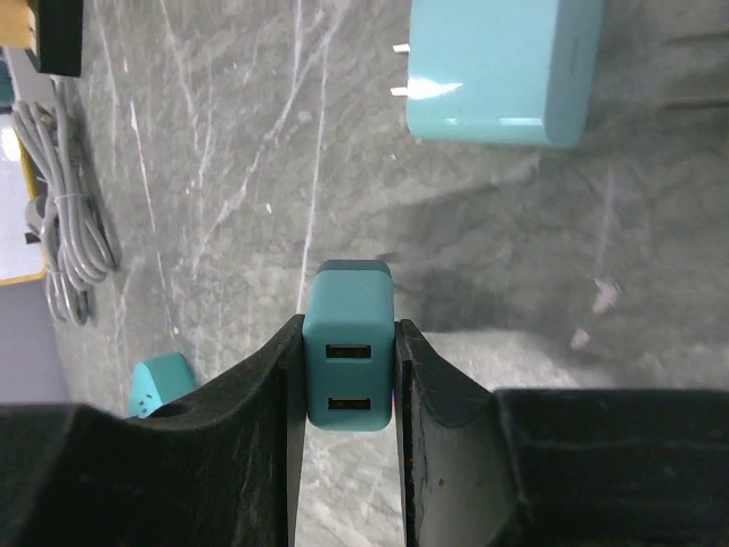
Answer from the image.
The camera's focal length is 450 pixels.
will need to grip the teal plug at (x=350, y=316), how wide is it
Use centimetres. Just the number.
2.5
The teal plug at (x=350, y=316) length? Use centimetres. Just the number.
5.4
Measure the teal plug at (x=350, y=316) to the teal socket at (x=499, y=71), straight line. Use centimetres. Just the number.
7.3
